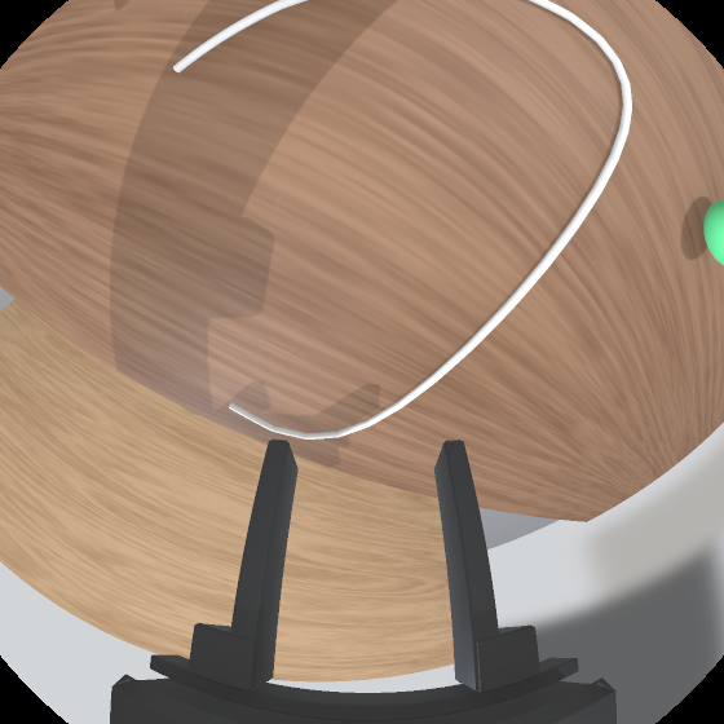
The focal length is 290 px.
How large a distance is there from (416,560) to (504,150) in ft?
2.348

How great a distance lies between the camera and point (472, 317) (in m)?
0.137

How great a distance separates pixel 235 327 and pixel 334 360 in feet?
0.187

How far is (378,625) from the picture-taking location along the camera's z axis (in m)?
0.399

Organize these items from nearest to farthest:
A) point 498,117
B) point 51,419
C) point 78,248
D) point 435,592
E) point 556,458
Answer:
point 498,117
point 78,248
point 556,458
point 51,419
point 435,592

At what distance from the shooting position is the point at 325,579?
0.428 meters

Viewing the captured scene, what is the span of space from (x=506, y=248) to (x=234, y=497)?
1.771 ft

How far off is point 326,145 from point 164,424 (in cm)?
55.7

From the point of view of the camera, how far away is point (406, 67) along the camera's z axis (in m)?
0.066

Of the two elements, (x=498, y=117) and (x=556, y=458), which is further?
(x=556, y=458)

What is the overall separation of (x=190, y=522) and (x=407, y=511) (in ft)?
1.600

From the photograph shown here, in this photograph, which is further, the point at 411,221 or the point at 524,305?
the point at 524,305

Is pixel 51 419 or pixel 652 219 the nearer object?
pixel 652 219

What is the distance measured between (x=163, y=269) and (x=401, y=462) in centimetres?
21.6

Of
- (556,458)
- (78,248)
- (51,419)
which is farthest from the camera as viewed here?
(51,419)

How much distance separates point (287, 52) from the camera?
0.201ft

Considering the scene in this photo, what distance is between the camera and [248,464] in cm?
51.3

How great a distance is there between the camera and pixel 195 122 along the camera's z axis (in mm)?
77

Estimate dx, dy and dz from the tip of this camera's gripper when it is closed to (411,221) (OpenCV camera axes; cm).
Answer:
(1.9, -9.6, -0.5)

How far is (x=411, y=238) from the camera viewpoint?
0.113 meters

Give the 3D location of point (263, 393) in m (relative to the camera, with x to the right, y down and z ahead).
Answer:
(-0.064, 0.020, 0.179)

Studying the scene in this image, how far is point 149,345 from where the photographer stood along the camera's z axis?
157mm

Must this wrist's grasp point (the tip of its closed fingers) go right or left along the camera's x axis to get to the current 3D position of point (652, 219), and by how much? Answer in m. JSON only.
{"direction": "right", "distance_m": 0.154}

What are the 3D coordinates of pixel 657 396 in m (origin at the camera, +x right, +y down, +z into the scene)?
(0.280, 0.032, 0.171)

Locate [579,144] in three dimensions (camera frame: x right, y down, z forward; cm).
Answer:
(9.4, -9.4, 7.4)

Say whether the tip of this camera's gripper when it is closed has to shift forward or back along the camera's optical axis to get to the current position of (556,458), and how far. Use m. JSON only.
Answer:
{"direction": "forward", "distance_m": 0.114}

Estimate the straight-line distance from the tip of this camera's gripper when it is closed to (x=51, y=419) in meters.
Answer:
0.602
